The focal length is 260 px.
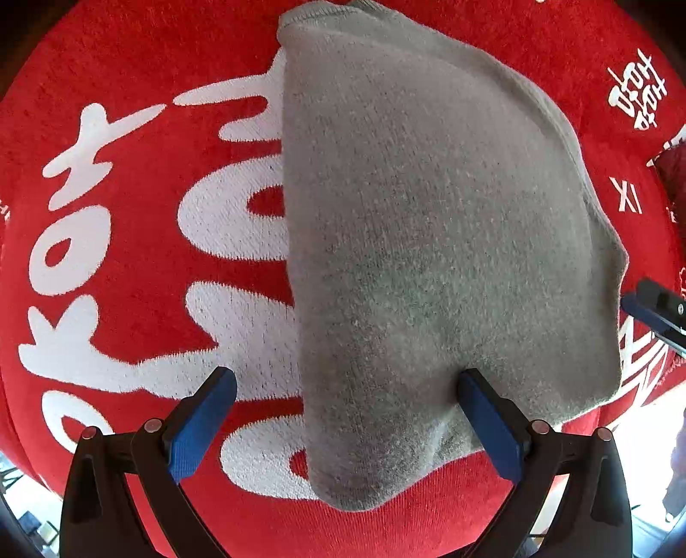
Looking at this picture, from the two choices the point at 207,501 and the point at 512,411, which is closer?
the point at 512,411

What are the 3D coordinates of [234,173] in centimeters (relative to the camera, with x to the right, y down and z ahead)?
(-6.4, -7.0, 13.3)

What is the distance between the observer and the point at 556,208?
0.407 feet

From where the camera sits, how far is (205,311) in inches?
5.06

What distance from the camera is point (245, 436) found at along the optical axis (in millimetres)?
124

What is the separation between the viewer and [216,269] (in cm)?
13.0

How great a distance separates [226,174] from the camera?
13.3 centimetres

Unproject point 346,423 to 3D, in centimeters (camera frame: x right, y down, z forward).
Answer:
(0.1, 5.5, 10.3)

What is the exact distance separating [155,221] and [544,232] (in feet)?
0.77

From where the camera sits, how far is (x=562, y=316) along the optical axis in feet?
0.39

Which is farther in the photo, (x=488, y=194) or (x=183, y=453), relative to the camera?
(x=488, y=194)

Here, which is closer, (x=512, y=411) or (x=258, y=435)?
(x=512, y=411)

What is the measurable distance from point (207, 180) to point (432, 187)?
0.12 m

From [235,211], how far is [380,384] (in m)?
0.12

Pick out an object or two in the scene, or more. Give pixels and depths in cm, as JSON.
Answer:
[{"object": "grey knitted garment", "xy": [428, 240], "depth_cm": 11.3}]

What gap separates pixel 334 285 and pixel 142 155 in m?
0.17

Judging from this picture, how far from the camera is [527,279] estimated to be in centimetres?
11.8

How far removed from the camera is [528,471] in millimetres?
45
